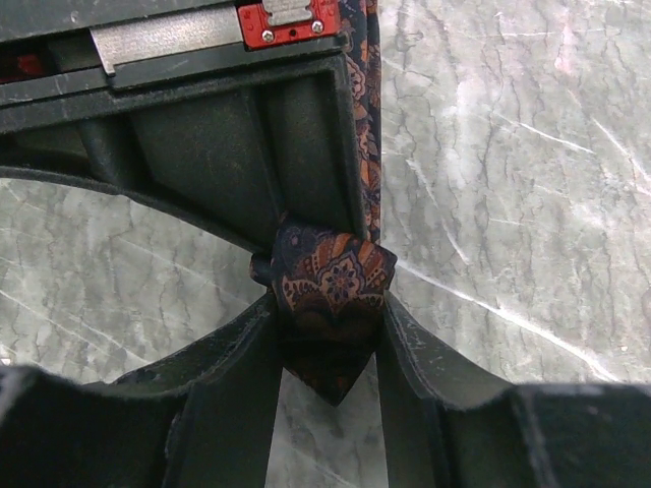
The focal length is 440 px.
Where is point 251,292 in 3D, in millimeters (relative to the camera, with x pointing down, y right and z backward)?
(18, -27, -162)

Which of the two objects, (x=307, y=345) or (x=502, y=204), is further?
(x=502, y=204)

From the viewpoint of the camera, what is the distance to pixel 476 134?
175 mm

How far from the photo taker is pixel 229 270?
164 mm

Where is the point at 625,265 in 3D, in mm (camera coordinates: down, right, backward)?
(8, 116, -163)

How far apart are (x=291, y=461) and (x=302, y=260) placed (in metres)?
0.076

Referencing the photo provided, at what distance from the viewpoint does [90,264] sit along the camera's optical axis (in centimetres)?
16.5

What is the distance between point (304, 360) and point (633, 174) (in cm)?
15.1

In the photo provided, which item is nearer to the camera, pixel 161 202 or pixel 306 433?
pixel 161 202

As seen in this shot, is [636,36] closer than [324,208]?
No

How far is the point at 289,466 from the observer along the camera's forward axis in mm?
150

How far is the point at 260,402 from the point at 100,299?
92 mm

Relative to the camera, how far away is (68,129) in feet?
0.359

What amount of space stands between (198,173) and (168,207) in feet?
0.041

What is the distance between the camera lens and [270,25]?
0.088 meters

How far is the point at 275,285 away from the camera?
4.83 inches

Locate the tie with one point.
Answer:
[368,122]

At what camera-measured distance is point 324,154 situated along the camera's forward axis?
11.7cm
